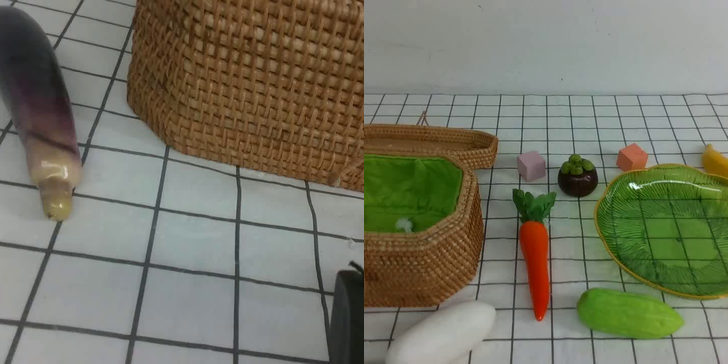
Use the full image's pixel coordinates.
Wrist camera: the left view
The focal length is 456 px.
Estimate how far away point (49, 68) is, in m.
0.28
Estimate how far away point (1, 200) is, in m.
0.24
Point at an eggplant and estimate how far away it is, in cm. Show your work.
Position in the image: (29, 100)
Edges: (11, 120), (68, 97)
Apparent size = √((68 - 11)² + (120 - 97)²) = 61 px
Real size ≈ 3.4 cm
Depth = focal length · real size / apparent size = 456 · 3.4 / 61 = 25.4 cm
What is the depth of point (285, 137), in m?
0.27
